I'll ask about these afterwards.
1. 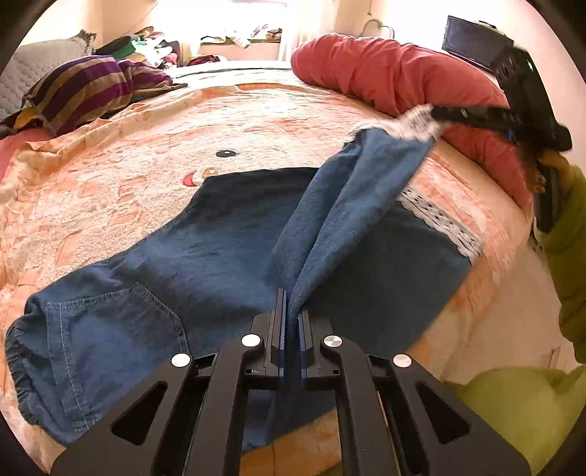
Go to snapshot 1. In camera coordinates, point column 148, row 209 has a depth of 0.22 m.
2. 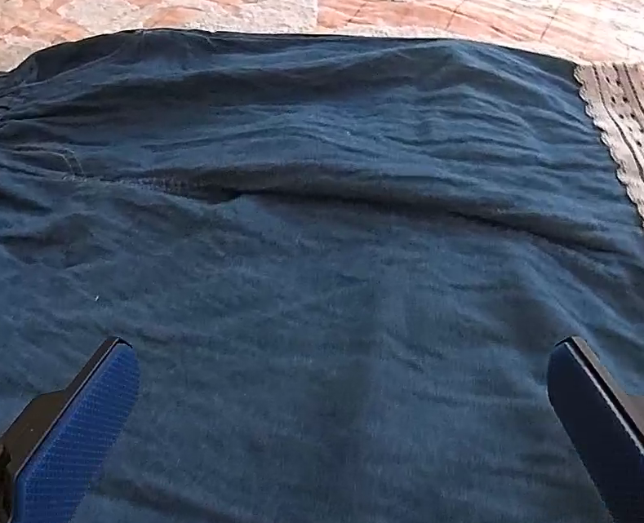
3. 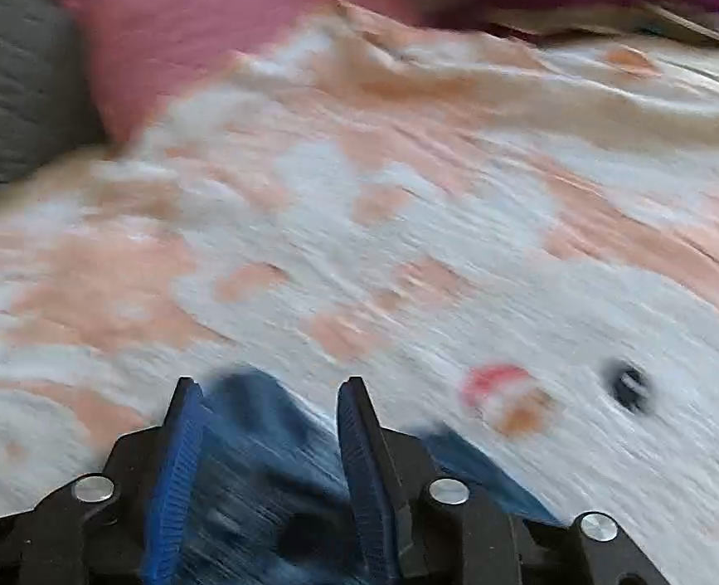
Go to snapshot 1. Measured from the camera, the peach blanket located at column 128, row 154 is 0.31 m away.
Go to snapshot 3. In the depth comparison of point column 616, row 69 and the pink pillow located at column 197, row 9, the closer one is point column 616, row 69.
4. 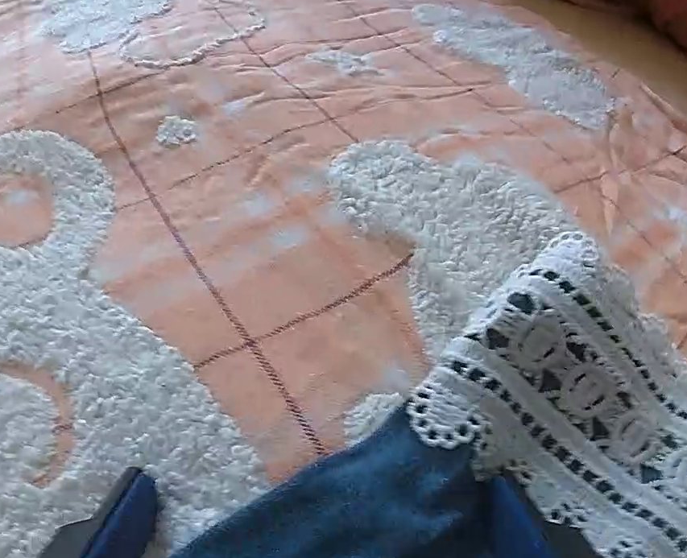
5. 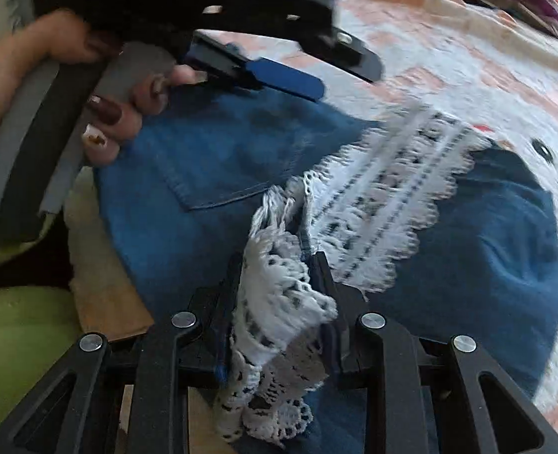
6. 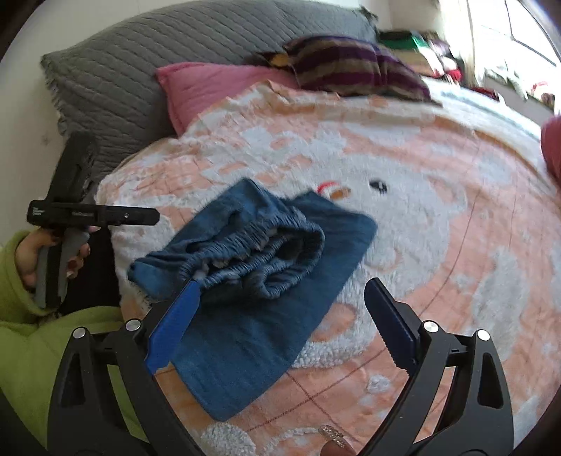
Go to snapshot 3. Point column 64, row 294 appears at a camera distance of 0.38 m.
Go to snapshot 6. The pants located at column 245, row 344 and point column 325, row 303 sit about 0.07 m from each other.
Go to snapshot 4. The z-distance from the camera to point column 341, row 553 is 0.08 m.
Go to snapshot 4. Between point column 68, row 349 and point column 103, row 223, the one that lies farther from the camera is point column 103, row 223.
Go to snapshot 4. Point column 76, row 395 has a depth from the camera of 0.11 m.
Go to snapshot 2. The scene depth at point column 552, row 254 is 0.22 m.
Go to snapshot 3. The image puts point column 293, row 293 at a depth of 0.35 m.
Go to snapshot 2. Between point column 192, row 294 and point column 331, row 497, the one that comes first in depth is point column 331, row 497.
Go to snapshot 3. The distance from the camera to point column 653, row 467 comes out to 0.21 m.
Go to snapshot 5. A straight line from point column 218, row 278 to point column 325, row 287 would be 0.07 m long.
